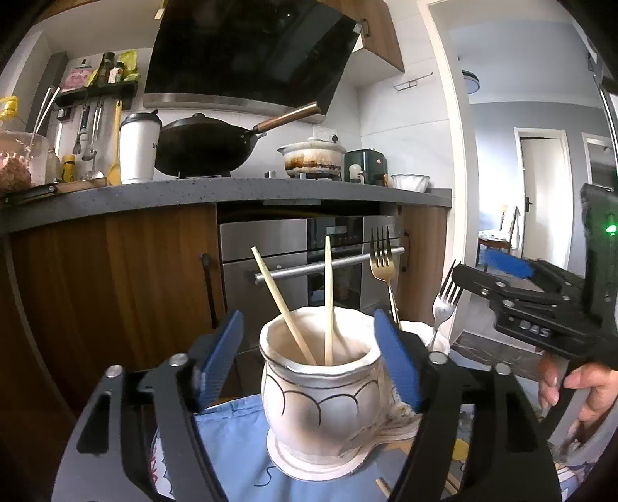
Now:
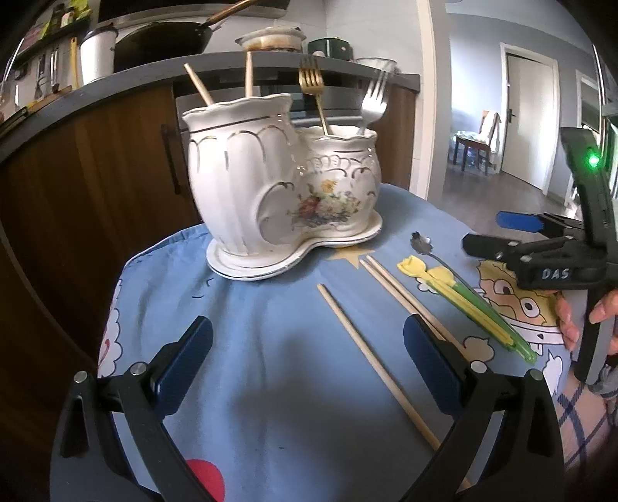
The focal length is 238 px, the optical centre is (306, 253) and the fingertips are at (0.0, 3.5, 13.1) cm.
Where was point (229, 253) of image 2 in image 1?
[295, 455]
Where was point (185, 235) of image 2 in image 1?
[234, 406]
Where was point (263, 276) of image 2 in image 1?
[329, 479]
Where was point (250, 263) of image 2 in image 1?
[316, 468]
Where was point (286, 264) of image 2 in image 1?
[351, 468]
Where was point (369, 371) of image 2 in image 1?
out of view
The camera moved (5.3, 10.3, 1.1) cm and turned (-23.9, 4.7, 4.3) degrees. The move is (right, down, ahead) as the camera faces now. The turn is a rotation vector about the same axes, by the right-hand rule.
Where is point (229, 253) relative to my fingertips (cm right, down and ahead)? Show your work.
Same point in image 1: (295, 455)
Lens distortion: too large to triangulate
Estimated depth ≈ 19.7 cm
Right of the camera ≈ -6.6 cm
Down from the camera ≈ 0.0 cm
From the fingertips = (right, down, depth) - fingertips = (-6.6, 0.0, 19.7) - (0.0, 3.5, 13.1) = (-6.6, -3.5, 6.6) cm
Between the fingers? no
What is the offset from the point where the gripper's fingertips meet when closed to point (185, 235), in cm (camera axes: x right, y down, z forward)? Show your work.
Same point in image 1: (234, 406)
Lens distortion: too large to triangulate
Estimated depth ≈ 26.7 cm
Right of the camera ≈ -14.9 cm
Down from the camera ≈ -2.2 cm
From the fingertips = (right, down, depth) - fingertips = (-14.9, -2.2, 26.7) - (0.0, 3.5, 13.1) = (-14.9, -5.7, 13.6) cm
Between the fingers? no
